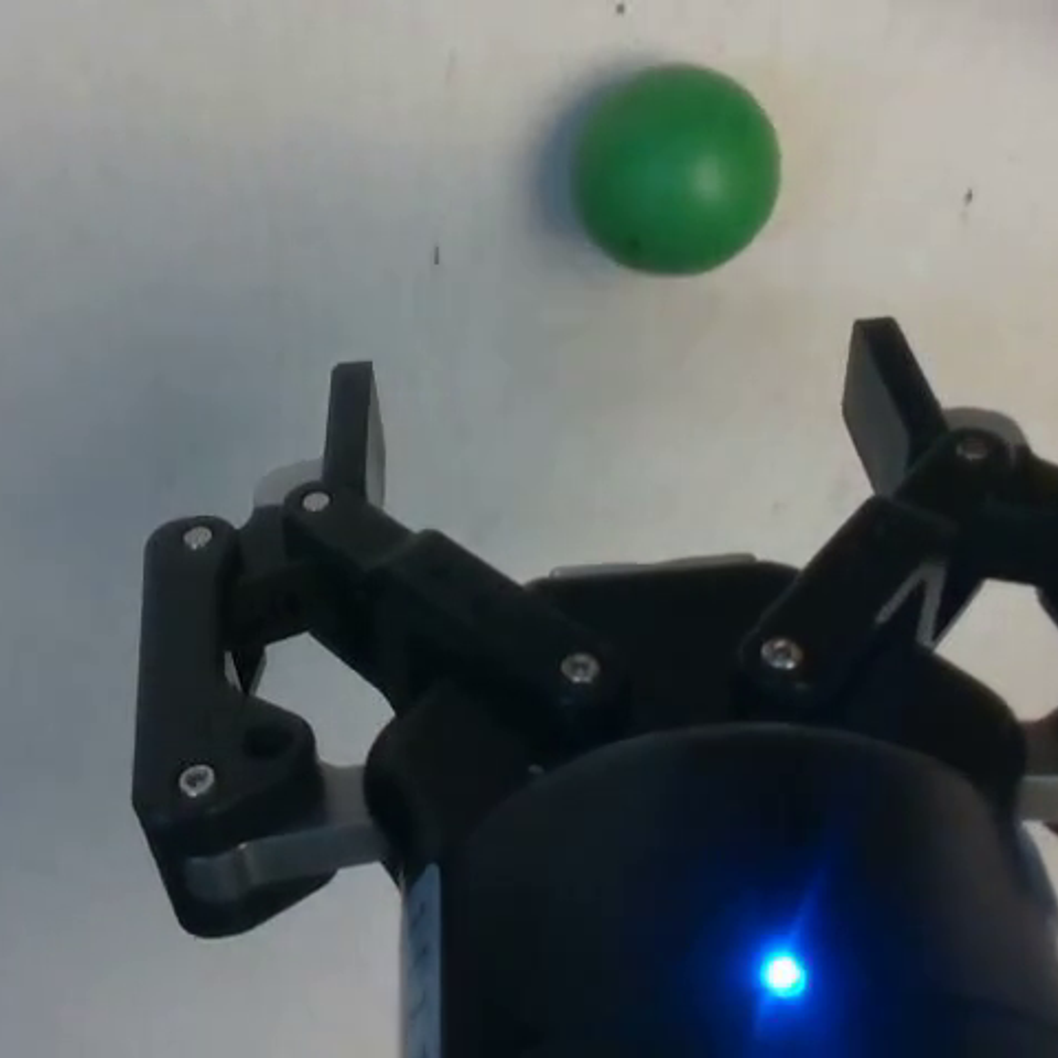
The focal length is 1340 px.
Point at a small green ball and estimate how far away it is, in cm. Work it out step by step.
Location: (677, 166)
Edge pixels: (569, 169), (781, 169)
Size in pixels = 781 - 569 = 212 px
Physical size ≈ 4.3 cm
Distance from the camera = focal length * physical size / size in pixels = 1340 * 4.3 / 212 = 27.2 cm
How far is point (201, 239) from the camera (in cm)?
31.3
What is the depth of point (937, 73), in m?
0.298
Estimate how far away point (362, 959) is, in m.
0.496
